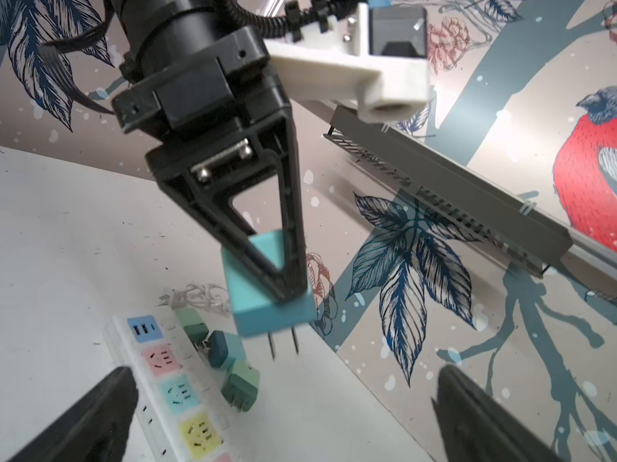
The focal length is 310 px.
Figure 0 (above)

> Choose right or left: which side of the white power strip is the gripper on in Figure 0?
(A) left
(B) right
(B)
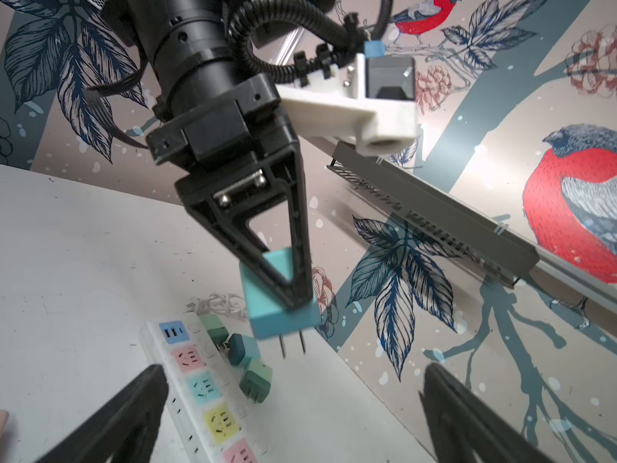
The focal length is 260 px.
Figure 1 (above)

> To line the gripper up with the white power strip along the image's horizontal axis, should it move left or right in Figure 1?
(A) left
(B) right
(A)
